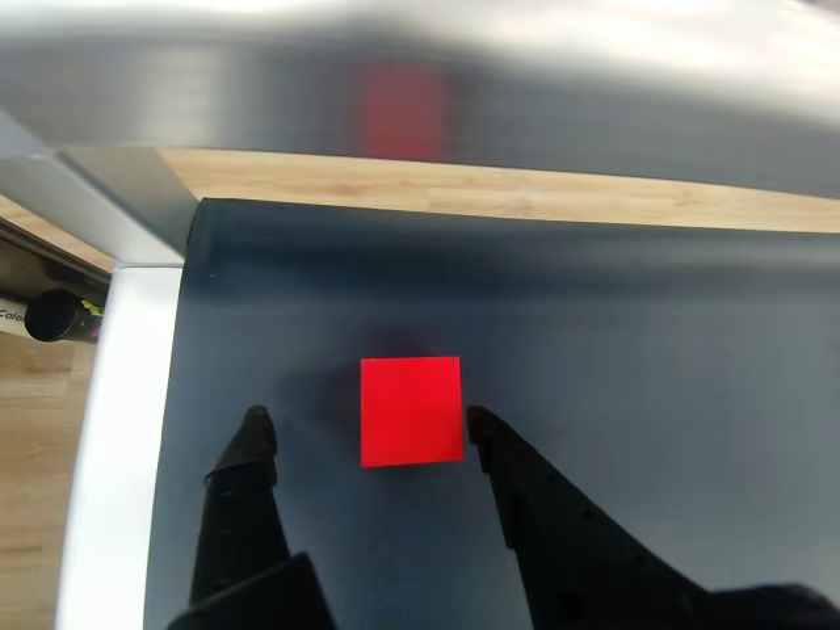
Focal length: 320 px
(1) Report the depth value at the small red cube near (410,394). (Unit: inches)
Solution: 3.7 in or so.
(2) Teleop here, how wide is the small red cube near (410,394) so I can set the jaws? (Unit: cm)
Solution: 2.9 cm wide.
